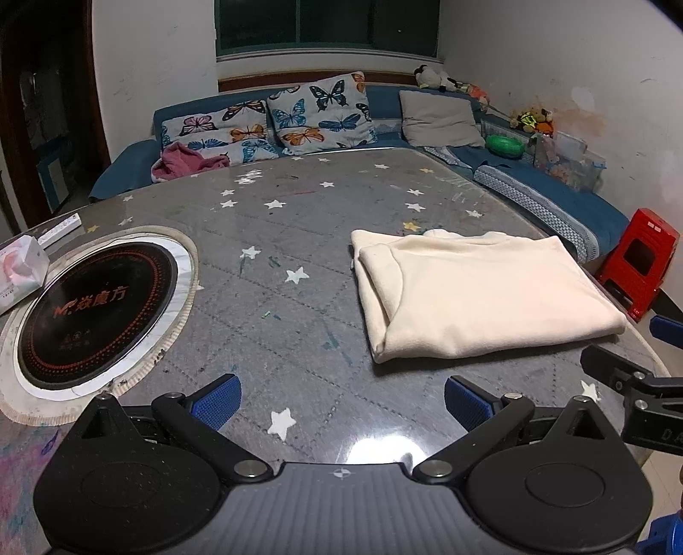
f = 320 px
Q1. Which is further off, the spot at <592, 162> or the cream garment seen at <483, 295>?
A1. The spot at <592, 162>.

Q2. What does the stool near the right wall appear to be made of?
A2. It appears to be made of plastic.

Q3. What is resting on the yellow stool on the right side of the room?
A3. The stool is red, not yellow.

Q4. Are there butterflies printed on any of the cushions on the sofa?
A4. Yes, there are.

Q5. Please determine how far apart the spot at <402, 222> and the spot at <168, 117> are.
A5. Approximately 1.747 metres.

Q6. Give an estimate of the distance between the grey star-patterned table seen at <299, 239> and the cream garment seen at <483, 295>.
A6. Approximately 0.207 metres.

